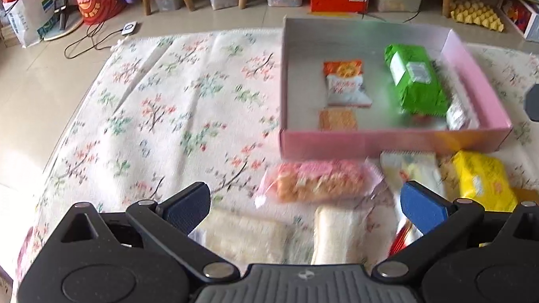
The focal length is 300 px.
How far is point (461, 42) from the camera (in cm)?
36.3
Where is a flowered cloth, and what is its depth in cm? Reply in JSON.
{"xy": [169, 103], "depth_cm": 32.9}
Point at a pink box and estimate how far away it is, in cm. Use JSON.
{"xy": [390, 143], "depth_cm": 26.3}
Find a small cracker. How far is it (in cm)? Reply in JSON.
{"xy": [337, 119], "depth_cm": 28.6}
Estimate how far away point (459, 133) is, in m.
0.26
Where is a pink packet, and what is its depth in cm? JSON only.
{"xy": [321, 182], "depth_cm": 23.2}
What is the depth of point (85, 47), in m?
0.99
